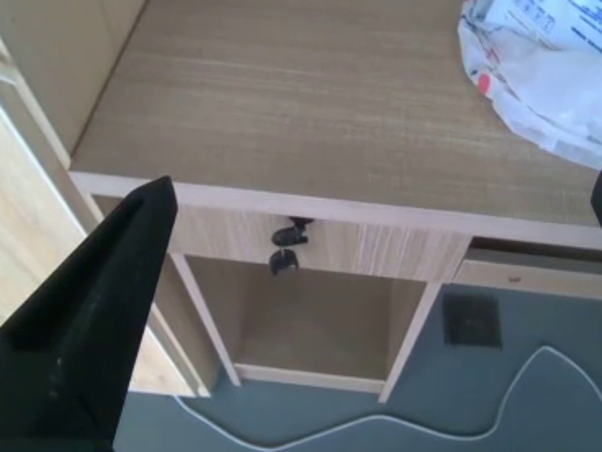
the spot at (269, 125) camera depth: 0.429 meters
viewer distance to the spot at (440, 313): 1.081 meters
the spot at (555, 226) depth estimate: 0.382 meters
